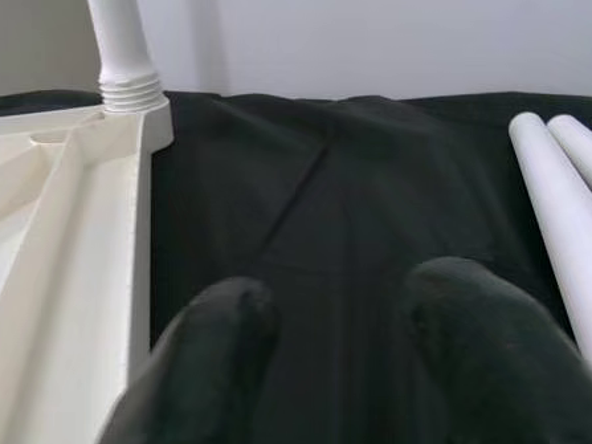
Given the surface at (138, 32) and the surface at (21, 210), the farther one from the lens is the surface at (138, 32).
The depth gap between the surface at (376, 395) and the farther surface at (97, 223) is 116 millimetres.
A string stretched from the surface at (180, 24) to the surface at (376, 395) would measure 442 millimetres.
